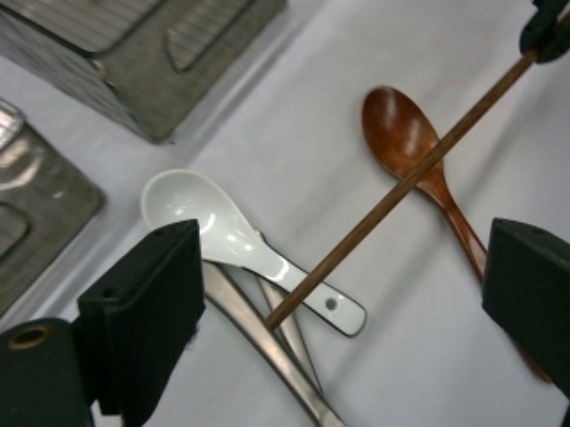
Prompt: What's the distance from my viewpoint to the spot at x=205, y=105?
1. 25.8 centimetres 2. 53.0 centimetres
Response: 1.

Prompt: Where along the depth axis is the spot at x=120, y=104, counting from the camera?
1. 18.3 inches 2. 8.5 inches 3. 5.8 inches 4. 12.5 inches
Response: 2.

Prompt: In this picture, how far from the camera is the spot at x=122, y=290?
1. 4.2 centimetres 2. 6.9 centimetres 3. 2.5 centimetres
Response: 2.

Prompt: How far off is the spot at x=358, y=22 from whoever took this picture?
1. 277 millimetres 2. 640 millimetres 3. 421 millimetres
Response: 1.

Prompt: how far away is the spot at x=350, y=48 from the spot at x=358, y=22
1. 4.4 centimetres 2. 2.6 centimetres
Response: 2.

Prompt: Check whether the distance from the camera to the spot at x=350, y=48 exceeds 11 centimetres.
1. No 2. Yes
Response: 2.

